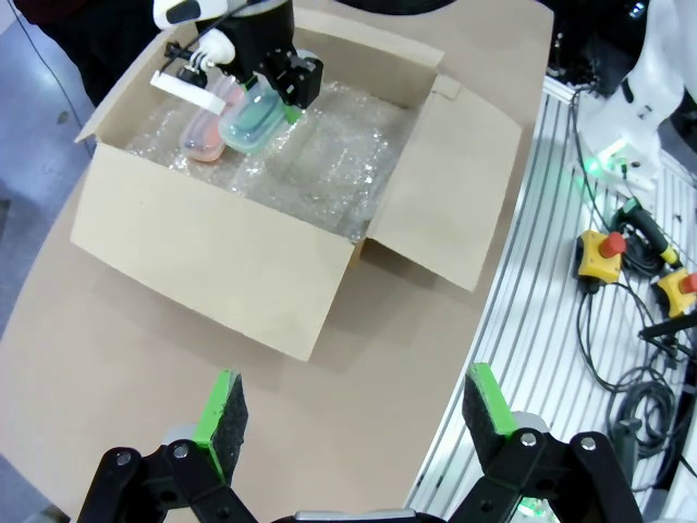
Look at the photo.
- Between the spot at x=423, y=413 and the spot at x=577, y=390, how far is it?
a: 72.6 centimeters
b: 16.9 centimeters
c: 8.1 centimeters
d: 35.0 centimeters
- d
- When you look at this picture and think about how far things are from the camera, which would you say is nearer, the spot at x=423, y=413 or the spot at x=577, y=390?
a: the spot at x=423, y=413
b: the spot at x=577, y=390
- a
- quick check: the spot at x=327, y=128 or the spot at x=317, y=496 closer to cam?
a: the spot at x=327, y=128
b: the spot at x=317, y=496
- b
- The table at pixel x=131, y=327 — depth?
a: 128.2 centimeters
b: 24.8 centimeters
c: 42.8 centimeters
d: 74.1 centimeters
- c
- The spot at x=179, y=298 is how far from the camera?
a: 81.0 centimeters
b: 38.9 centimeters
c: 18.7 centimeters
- b
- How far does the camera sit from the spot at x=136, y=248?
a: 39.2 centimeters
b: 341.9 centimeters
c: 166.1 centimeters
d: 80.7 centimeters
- a
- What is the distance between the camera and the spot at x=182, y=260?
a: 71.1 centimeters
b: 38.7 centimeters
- b
